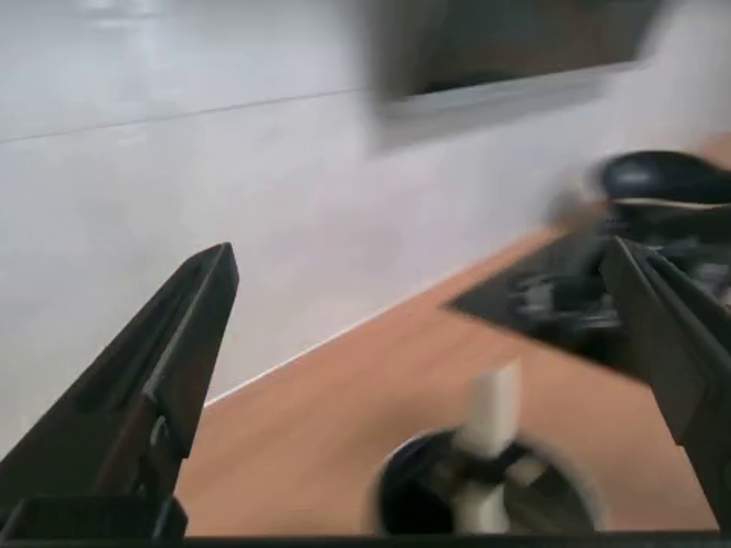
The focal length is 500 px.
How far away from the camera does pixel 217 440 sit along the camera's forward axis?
0.644m

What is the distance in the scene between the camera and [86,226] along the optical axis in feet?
1.922

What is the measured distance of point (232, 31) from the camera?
631mm

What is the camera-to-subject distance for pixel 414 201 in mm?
925

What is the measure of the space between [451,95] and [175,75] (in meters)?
0.409

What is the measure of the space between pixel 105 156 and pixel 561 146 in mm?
857

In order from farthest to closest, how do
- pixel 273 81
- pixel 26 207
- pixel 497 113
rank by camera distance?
pixel 497 113, pixel 273 81, pixel 26 207

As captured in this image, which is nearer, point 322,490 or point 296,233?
point 322,490

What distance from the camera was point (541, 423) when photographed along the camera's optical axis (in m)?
0.659

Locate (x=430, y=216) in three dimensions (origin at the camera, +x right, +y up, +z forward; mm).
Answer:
(129, 113, 962)

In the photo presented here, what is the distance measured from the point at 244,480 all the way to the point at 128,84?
476mm

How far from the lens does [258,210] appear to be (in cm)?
73.6

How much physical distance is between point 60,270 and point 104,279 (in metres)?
0.050

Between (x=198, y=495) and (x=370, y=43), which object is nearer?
(x=198, y=495)

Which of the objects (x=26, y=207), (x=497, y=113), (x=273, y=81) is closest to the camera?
(x=26, y=207)

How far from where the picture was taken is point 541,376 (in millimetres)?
751

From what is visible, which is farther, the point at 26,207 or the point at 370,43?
the point at 370,43

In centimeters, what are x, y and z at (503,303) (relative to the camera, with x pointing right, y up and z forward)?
(25.7, -5.4, 90.0)

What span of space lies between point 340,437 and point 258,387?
167 millimetres

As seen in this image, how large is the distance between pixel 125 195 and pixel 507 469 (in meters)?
0.528

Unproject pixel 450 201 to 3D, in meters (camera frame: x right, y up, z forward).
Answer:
(0.171, 0.145, 0.978)

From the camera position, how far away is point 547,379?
2.451 ft

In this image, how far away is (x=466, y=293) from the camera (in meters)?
0.948
